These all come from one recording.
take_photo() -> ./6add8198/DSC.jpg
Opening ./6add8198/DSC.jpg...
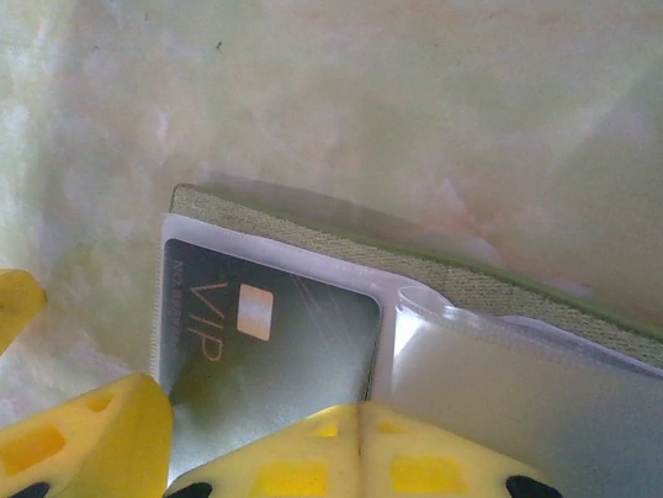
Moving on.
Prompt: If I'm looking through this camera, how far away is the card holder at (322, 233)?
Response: I'd say 9.2 centimeters.

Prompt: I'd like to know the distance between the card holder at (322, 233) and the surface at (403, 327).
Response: About 2.3 centimeters.

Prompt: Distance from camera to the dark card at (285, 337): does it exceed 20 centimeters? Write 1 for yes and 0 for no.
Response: 0

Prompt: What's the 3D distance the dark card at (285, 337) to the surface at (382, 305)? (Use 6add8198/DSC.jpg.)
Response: About 2.3 centimeters.

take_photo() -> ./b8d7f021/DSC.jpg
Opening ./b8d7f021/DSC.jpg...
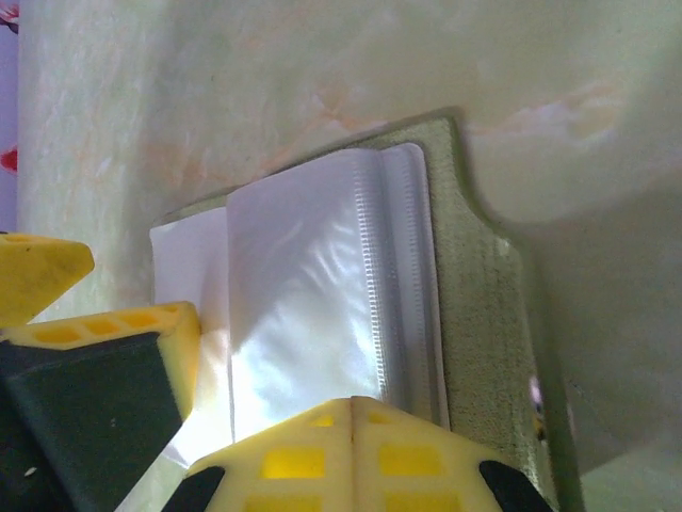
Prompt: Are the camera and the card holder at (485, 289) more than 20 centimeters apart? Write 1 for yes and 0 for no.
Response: 0

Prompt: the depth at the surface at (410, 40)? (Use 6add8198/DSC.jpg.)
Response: Roughly 8.5 centimeters.

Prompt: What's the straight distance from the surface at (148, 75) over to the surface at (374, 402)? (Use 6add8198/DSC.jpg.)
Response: It's about 10.1 centimeters.

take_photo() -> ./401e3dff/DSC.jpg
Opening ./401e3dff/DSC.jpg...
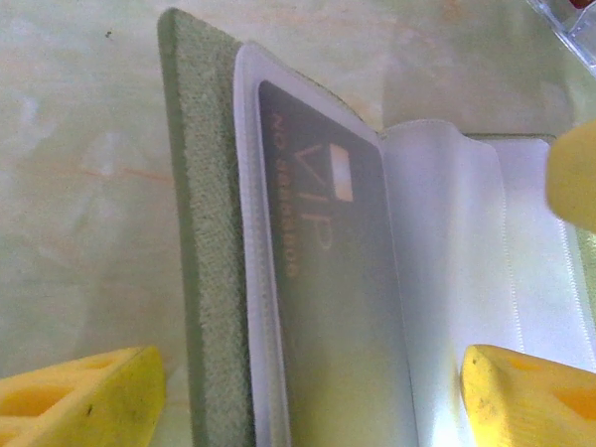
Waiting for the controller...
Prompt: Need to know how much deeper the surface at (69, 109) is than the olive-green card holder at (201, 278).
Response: Something like 4.8 centimeters.

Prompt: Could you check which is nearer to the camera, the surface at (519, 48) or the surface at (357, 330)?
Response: The surface at (357, 330) is closest.

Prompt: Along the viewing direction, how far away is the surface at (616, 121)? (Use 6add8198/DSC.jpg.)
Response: Roughly 6.9 centimeters.

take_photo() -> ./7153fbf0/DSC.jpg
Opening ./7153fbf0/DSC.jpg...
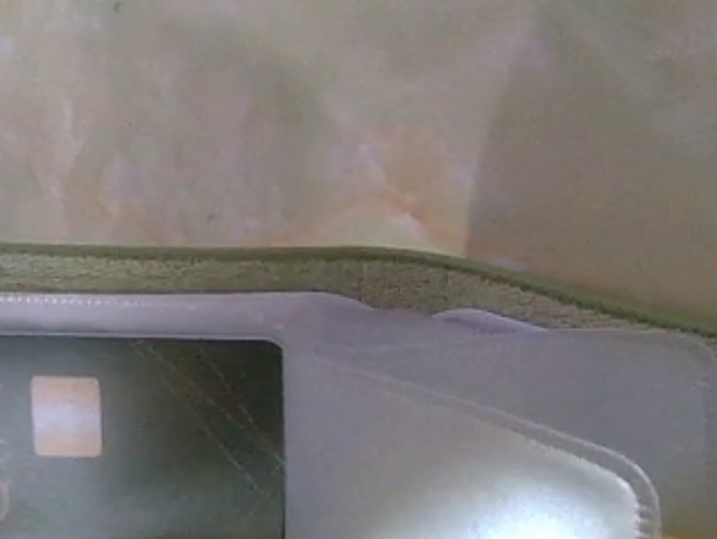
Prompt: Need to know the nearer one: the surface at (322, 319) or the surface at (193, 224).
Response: The surface at (322, 319).

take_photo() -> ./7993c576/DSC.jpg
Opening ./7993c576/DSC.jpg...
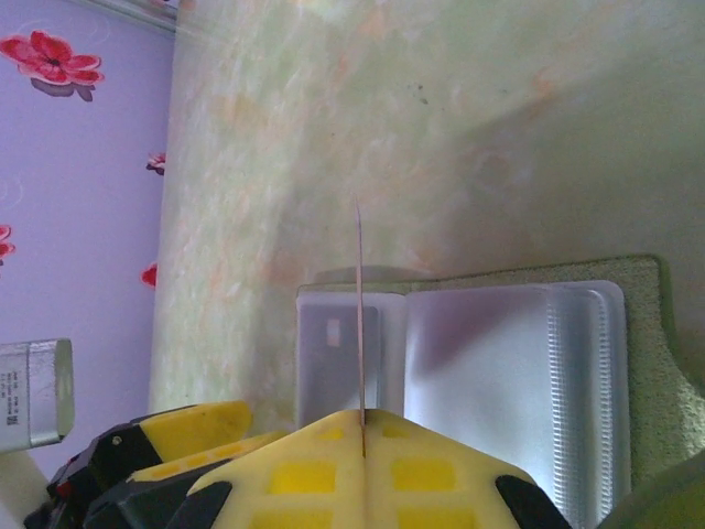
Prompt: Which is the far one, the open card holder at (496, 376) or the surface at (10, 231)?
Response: I'd go with the surface at (10, 231).

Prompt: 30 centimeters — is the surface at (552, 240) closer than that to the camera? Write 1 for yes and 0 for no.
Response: 1

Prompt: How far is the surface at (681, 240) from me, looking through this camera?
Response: The camera is 9.2 centimeters from the surface at (681, 240).

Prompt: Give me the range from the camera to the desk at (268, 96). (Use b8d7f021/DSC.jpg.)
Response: 13.9 centimeters, roughly.

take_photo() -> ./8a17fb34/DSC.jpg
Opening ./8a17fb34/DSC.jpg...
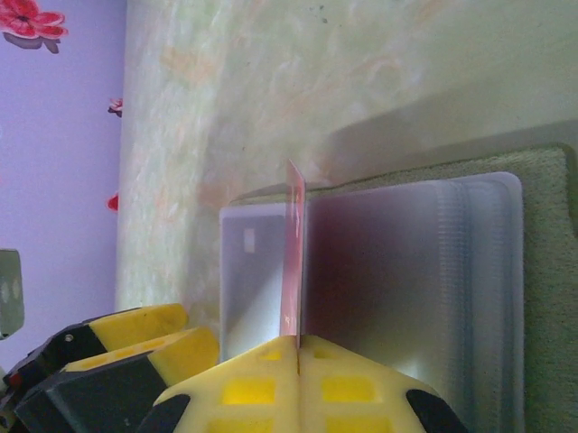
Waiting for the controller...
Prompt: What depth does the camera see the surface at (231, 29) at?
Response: Close to 21.7 centimeters.

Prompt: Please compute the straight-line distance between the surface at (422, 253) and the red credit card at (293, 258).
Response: Roughly 5.6 centimeters.

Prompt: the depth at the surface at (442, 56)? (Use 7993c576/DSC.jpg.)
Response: Estimated at 15.8 centimeters.

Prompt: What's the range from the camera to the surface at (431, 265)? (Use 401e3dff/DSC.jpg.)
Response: The camera is 11.0 centimeters from the surface at (431, 265).

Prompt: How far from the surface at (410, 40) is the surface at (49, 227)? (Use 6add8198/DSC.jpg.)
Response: It's about 14.6 centimeters.

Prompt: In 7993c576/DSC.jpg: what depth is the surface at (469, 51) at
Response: Roughly 14.7 centimeters from the viewpoint.

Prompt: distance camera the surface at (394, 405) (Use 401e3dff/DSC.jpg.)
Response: About 8.6 centimeters from the camera.

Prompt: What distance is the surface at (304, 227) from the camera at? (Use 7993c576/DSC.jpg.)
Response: The depth is 23.4 centimeters.

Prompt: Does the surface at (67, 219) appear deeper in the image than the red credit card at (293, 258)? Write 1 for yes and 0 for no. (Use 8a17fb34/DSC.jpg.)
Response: 1

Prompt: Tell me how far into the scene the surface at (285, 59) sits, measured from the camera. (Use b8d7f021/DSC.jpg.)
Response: Roughly 13.3 centimeters from the viewpoint.

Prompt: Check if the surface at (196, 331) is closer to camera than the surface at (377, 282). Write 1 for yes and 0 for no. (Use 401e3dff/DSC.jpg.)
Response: 1

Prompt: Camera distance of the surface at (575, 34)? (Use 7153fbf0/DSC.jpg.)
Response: 9.8 centimeters or so.

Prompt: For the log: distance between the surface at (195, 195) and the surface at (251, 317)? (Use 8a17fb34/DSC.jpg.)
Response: Close to 12.6 centimeters.

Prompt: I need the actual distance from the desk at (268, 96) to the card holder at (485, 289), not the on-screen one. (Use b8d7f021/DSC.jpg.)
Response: I get 9.7 centimeters.

